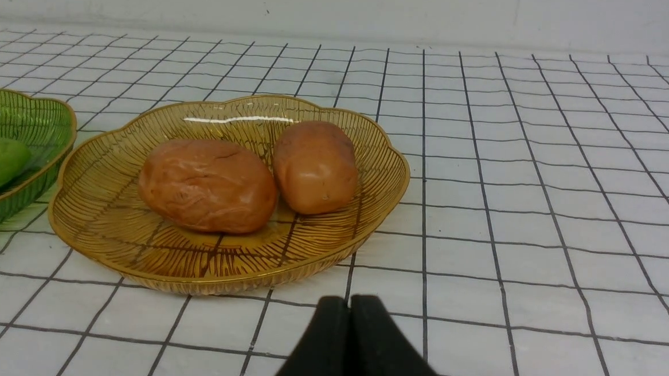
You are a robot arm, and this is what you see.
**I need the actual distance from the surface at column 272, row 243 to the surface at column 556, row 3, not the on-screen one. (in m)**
About 0.53 m

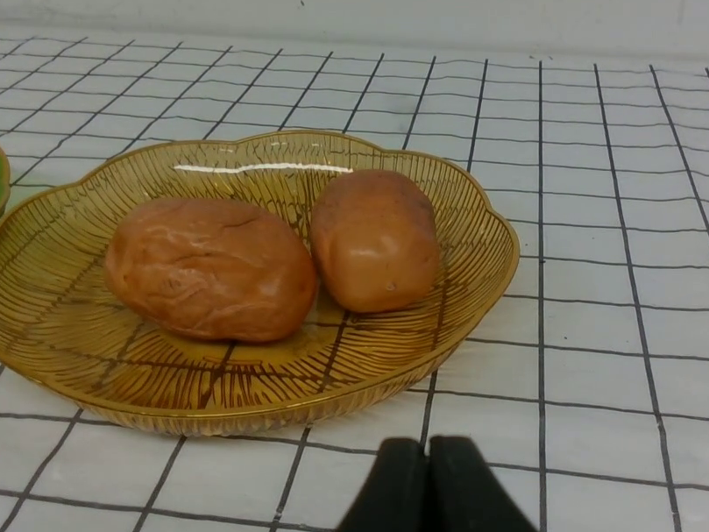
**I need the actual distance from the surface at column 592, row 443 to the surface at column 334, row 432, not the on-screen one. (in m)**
About 0.11 m

